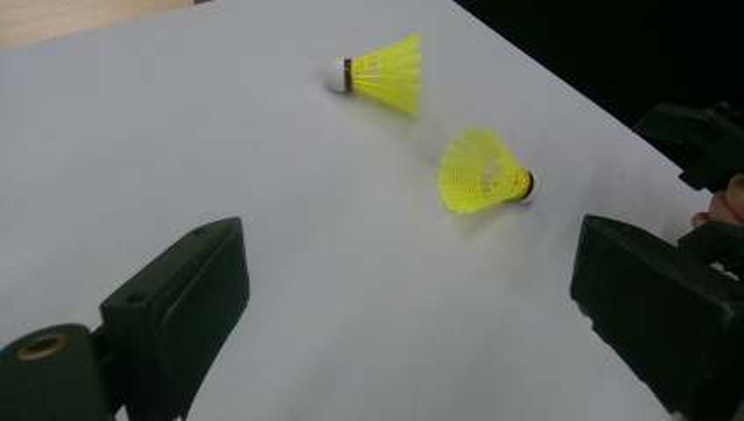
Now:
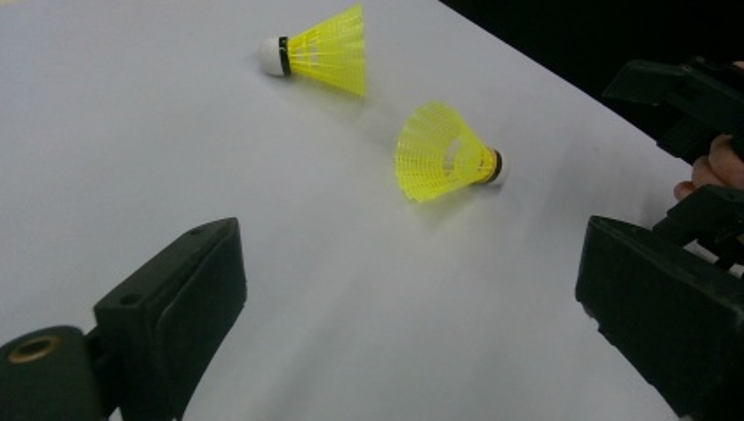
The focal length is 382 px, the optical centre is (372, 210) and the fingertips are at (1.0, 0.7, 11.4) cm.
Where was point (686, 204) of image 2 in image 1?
[697, 233]
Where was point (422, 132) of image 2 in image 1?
[464, 152]
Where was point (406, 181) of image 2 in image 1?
[447, 194]
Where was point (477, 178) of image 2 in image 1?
[511, 196]
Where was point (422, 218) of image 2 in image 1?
[458, 228]
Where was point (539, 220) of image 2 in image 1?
[564, 235]
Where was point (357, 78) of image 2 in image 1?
[410, 99]
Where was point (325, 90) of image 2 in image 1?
[380, 107]
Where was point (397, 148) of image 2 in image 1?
[441, 164]
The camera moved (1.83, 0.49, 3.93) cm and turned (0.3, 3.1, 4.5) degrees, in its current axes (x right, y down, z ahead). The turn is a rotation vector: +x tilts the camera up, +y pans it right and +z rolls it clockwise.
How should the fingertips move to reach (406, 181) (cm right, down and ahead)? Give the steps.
Same point in image 1: (447, 194)
Lens distortion: small
Without the rotation = (447, 194) rotated by (-0.3, -3.1, -4.5) degrees = (424, 191)
Parallax in x = 424 - 406 = 18 px
Pixels from centre = 424 - 372 = 52 px
Depth = (focal length * move right - pixels from centre * move ahead) / parallax = (382 * 1.83 - 52 * 3.93) / 18 = (699.06 - 204.36) / 18 = 494.7 / 18 = 27.5 cm
Right of the camera = (x - centre x) * depth / focal length = (406 - 372) * 27.5 / 382 = 2.4 cm
Down from the camera = (y - centre y) * depth / focal length = (181 - 210) * 27.5 / 382 = -2.1 cm
Offset = (right, down, depth) - fingertips = (2.4, -2.1, 27.5) - (1.0, 0.7, 11.4) = (1.4, -2.8, 16.1) cm
Between the fingers? no
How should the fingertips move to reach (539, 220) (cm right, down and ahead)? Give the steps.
Same point in image 1: (564, 235)
Lens distortion: small
Without the rotation = (564, 235) rotated by (-0.3, -3.1, -4.5) degrees = (540, 222)
Parallax in y = 222 - 220 = 2 px, too small to triangulate
Depth ~ 28.5 cm
Right of the camera = (x - centre x) * depth / focal length = (539 - 372) * 28.5 / 382 = 12.5 cm
Down from the camera = (y - centre y) * depth / focal length = (220 - 210) * 28.5 / 382 = 0.7 cm
Offset = (right, down, depth) - fingertips = (12.5, 0.7, 28.5) - (1.0, 0.7, 11.4) = (11.5, 0.0, 17.1) cm
Between the fingers? no
